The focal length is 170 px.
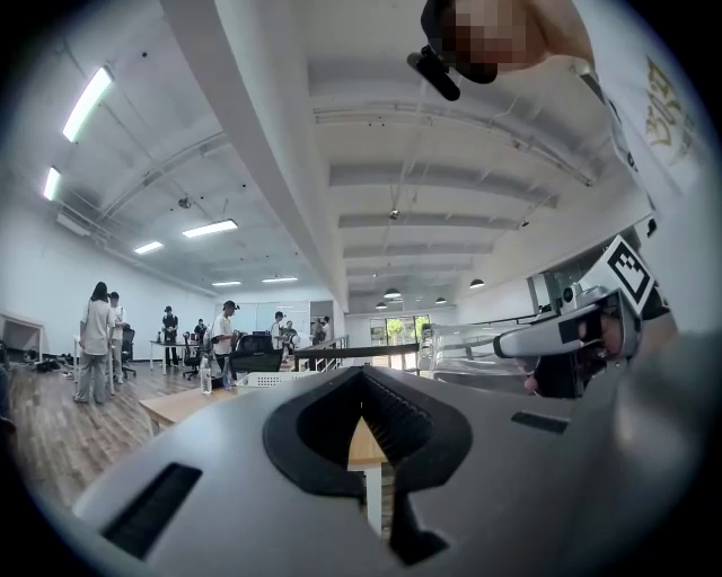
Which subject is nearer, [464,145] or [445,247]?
[464,145]

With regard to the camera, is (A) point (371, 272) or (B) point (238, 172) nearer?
(B) point (238, 172)

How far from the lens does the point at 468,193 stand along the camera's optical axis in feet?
9.971

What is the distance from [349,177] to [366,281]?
417.4 cm

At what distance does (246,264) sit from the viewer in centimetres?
542.8

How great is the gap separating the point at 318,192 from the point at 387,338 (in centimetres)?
513.1

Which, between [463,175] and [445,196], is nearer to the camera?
[463,175]

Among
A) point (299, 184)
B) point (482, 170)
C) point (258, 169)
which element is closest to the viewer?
point (258, 169)

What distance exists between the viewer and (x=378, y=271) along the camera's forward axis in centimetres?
609.7

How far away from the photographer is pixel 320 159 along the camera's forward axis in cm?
214.8

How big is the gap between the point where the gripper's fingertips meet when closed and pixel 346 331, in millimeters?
6160

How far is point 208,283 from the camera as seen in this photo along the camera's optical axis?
481.8 centimetres

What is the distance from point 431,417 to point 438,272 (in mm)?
6981

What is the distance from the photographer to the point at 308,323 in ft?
17.366

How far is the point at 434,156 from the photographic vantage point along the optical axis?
2219mm

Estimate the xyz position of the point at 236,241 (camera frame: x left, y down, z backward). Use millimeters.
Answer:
(3360, -1187, -4022)

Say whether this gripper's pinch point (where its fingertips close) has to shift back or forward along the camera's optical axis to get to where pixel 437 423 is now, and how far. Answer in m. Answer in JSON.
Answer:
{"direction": "back", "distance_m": 0.062}

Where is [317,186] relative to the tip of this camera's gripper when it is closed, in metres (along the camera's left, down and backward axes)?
(0.552, -1.349, -1.919)

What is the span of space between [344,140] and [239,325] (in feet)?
19.992

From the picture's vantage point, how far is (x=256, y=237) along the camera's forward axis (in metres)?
4.029

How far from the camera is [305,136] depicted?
1374mm

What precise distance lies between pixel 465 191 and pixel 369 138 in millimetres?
2333

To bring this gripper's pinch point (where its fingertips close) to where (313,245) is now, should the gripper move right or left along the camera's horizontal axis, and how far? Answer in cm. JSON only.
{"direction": "left", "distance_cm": 53.6}

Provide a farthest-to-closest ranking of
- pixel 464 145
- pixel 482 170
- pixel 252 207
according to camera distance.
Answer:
pixel 252 207 → pixel 482 170 → pixel 464 145

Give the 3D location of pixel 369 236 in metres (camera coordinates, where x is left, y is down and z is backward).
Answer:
(-0.286, -1.343, -4.571)

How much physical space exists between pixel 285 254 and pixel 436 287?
222.02 inches

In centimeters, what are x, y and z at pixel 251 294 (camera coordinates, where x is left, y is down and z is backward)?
(384.3, 35.1, -548.8)
